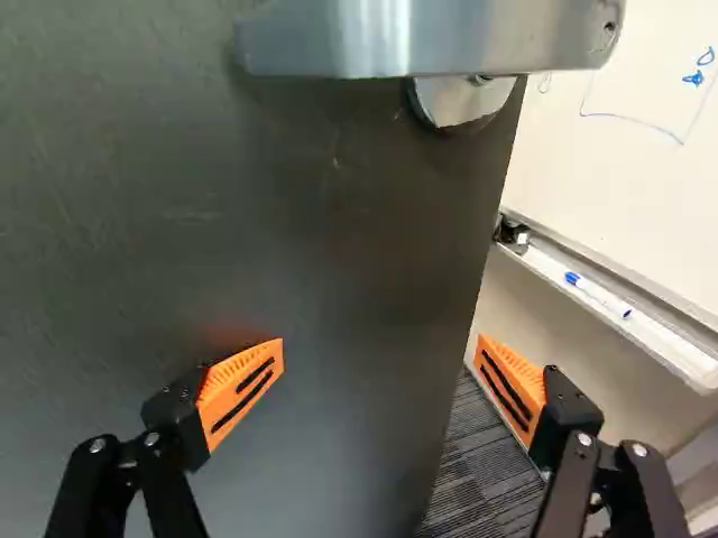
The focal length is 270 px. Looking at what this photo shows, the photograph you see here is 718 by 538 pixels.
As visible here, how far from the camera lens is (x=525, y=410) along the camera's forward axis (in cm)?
12.5

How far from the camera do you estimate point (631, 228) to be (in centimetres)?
43.5

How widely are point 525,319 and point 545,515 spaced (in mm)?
897

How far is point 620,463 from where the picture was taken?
9.7cm

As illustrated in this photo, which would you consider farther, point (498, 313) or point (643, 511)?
point (498, 313)

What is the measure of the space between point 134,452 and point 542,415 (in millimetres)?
166

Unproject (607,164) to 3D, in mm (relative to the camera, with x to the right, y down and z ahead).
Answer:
(407, -199, 446)

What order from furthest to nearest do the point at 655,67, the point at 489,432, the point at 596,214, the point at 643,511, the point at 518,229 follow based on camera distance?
the point at 489,432, the point at 518,229, the point at 596,214, the point at 655,67, the point at 643,511

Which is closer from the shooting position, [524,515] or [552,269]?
[552,269]

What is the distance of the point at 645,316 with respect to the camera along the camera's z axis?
0.418 m

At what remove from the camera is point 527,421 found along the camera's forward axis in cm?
12.3

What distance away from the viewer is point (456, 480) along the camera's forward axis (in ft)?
2.665

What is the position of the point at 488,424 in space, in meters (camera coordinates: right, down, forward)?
(0.428, 0.510, 0.942)

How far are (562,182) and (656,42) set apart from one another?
0.751ft

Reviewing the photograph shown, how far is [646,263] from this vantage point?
42.4cm

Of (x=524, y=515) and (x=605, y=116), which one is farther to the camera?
(x=524, y=515)

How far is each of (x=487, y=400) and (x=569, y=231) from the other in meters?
0.735

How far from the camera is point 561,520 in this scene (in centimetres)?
7.6

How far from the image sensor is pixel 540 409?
114mm

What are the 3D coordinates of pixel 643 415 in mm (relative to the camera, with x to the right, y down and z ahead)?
(605, 296, 567)

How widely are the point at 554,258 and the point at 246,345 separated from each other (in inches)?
25.14

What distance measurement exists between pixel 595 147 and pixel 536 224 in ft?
0.602

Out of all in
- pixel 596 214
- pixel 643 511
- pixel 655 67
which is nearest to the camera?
pixel 643 511
